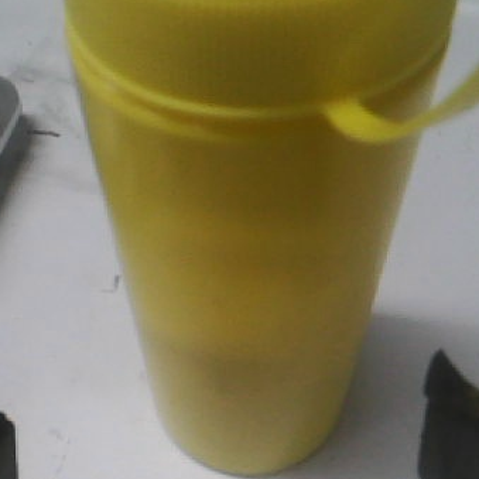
For the fingers to line up with the bottle at (x=253, y=192), the hand should shift 0.5cm right.
In the wrist camera image, pointing straight at the bottle at (x=253, y=192) requires the gripper to move up.
